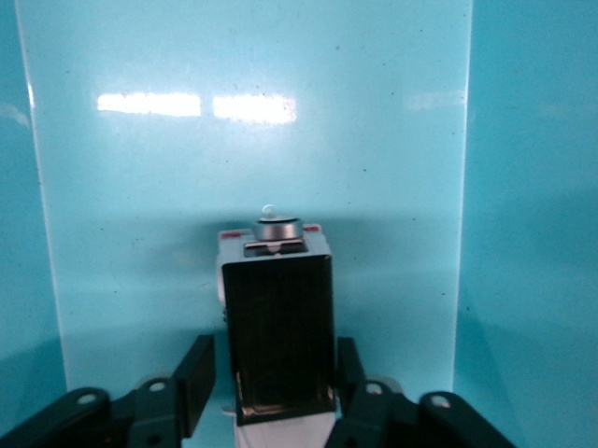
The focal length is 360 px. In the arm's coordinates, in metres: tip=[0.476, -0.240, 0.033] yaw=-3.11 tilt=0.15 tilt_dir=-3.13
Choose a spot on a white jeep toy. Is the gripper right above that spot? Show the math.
White jeep toy: pixel (277, 327)
Spot straight below the gripper: (277, 356)
Offset right in the picture ≈ -0.001 m
Offset up in the picture ≈ 0.021 m
Picture right, in the arm's axes = (cos(yaw), sin(yaw)) = (cos(-3.11), sin(-3.11)) = (-1.000, -0.032)
Picture up, in the arm's axes = (-sin(yaw), cos(yaw)) = (0.032, -1.000)
Move = offset right × picture right + offset up × picture up = -0.001 × (-1.000, -0.032) + 0.021 × (0.032, -1.000) = (0.002, -0.021) m
New position = tip + move = (0.476, -0.240) + (0.002, -0.021) = (0.478, -0.261) m
Length of the move = √(0.002² + (-0.021)²) = 0.021 m
Lined up (within 0.02 m)? 0.021 ≥ 0.02, so no
